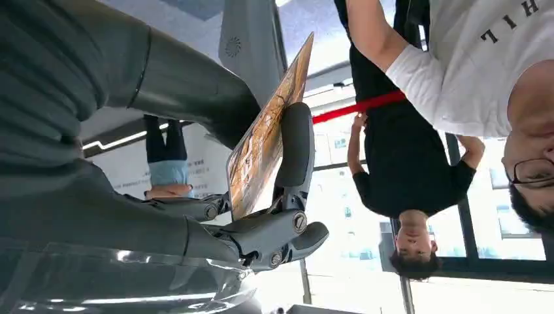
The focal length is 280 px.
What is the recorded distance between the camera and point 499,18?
23.85 inches

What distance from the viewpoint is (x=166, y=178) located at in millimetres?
2580

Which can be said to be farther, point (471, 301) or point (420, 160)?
point (471, 301)

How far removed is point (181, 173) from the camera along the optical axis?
2.654m

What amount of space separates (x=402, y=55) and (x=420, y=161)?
0.761 meters

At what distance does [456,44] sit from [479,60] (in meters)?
0.065

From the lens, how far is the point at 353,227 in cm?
366.8

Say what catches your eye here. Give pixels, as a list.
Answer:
- card (264, 140)

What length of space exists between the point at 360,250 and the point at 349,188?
31.42 inches

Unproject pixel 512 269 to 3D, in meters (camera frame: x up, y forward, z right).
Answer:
(-1.051, 2.657, 2.234)

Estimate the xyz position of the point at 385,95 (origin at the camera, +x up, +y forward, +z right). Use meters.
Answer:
(0.302, 1.344, 0.518)

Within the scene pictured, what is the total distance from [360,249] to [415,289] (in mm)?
729

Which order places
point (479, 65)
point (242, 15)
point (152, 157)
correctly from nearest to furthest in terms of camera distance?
point (479, 65) < point (242, 15) < point (152, 157)

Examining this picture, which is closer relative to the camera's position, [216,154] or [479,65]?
[479,65]

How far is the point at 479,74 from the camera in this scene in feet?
2.069

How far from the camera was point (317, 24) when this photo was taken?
7.513ft

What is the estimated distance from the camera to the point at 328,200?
12.587 ft

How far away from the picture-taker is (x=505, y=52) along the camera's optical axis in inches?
23.68
